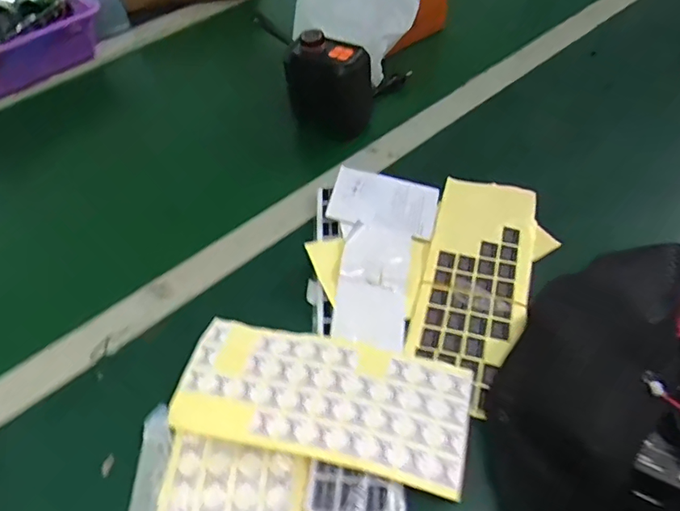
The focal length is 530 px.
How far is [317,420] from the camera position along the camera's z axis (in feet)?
1.21

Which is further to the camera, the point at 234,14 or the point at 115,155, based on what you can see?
the point at 115,155

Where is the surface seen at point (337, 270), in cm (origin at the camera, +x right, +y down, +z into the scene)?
(-0.2, 1.3, 45.3)

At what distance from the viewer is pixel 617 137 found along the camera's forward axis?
0.54 metres

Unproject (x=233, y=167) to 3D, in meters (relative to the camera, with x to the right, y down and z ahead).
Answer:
(-0.182, -0.150, 0.916)

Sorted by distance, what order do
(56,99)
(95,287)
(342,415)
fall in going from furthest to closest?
1. (95,287)
2. (56,99)
3. (342,415)

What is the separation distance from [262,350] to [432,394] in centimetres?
13.2

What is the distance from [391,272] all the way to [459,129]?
0.18 meters

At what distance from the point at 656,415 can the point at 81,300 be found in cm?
106.2

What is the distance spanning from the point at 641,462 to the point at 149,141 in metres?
0.88

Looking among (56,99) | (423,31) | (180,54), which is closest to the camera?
(423,31)

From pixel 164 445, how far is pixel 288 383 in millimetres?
95

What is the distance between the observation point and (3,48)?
654 millimetres

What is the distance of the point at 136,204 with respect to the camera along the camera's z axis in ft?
3.32

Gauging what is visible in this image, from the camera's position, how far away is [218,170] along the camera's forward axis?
92.9cm

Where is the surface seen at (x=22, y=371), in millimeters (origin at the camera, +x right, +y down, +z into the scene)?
(-257, 94, 432)

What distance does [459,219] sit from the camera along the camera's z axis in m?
0.53

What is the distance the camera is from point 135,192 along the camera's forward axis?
99.9 centimetres

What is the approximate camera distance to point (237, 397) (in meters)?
0.39

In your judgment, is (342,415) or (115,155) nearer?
(342,415)

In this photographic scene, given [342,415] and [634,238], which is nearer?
[342,415]

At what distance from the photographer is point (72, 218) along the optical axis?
1036mm

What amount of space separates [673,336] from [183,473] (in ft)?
1.11
